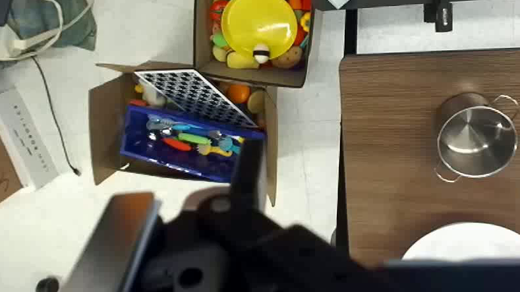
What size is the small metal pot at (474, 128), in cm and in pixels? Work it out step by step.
Actual size ≈ 11.7 cm
Edge pixels: (476, 177), (477, 92)
Size in the image = √((477 - 476)² + (177 - 92)²) = 85 px
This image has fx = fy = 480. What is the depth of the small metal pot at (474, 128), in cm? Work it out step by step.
Distance = focal length × actual size / size in the image = 480 × 11.7 / 85 = 66.1 cm
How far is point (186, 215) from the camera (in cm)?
11.6
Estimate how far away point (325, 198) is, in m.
1.70
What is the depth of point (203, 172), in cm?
143.4
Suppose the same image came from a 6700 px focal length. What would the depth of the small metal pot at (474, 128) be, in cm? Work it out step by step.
Distance = focal length × actual size / size in the image = 6700 × 11.7 / 85 = 922.2 cm
